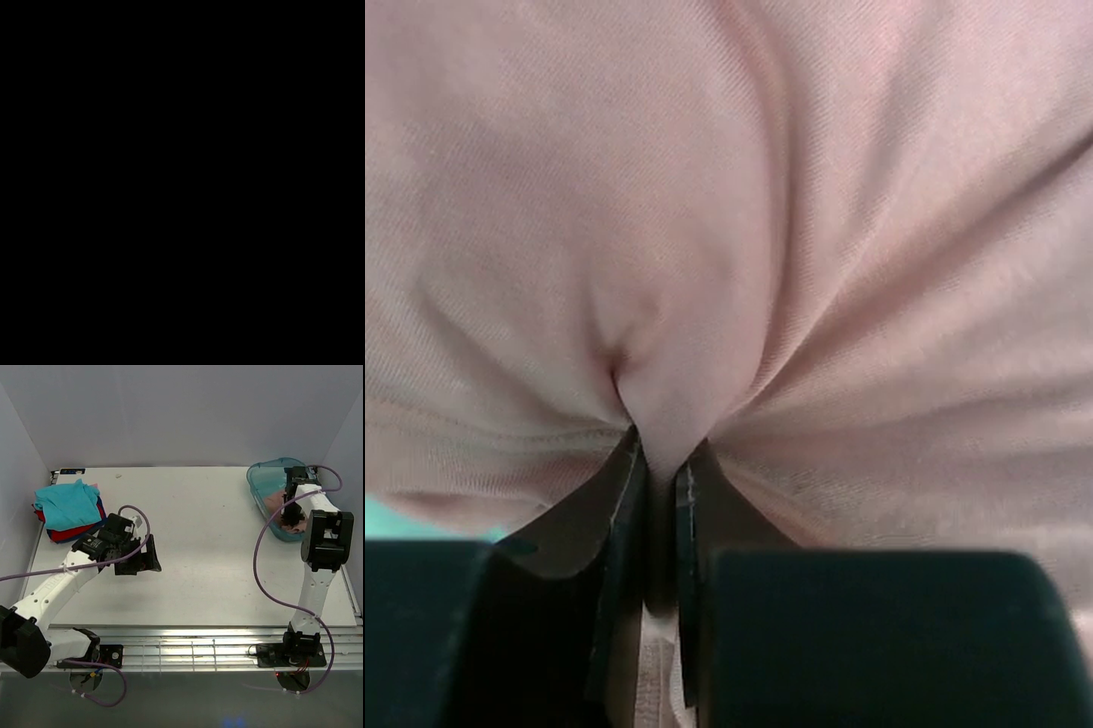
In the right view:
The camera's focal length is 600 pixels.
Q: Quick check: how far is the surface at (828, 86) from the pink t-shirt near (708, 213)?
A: 0.030 meters.
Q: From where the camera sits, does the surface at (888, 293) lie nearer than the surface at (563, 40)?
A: No.
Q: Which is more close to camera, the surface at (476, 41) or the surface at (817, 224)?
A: The surface at (476, 41).
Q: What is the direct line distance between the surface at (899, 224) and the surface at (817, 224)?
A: 0.017 meters.
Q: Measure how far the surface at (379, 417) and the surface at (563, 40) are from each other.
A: 0.088 meters.
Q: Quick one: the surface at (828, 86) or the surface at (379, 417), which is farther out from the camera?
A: The surface at (379, 417).
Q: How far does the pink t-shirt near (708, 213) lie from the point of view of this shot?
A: 0.113 meters.
